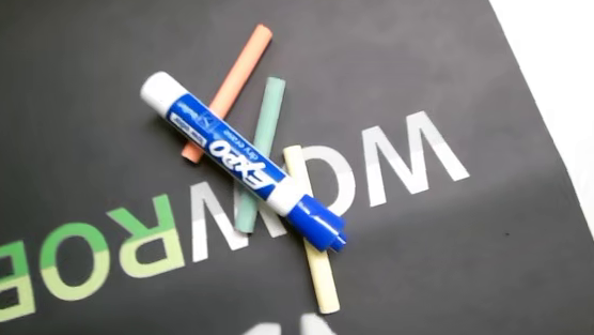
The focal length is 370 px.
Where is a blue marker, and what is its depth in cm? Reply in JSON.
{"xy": [162, 93], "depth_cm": 17.7}
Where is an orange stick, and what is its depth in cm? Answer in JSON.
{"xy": [260, 40], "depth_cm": 19.6}
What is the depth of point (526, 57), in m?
0.192
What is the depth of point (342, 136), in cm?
19.4
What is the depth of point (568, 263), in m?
0.178
